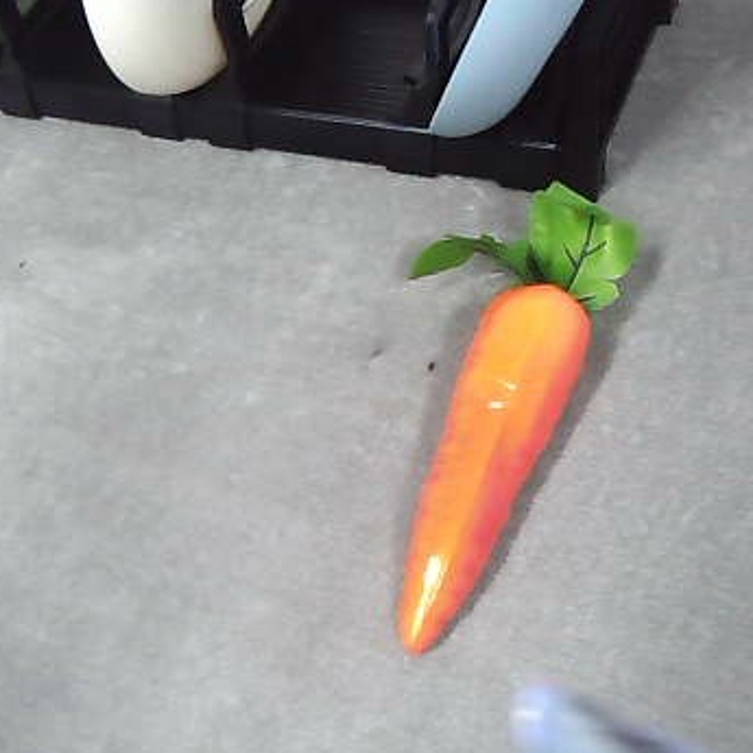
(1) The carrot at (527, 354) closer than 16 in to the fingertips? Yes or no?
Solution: Yes.
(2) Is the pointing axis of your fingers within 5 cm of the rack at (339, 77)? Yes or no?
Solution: No.
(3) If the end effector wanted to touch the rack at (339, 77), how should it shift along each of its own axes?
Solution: 1.8 in right; 3.9 in up; 16.5 in forward.
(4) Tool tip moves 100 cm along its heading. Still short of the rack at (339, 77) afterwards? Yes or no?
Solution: No.
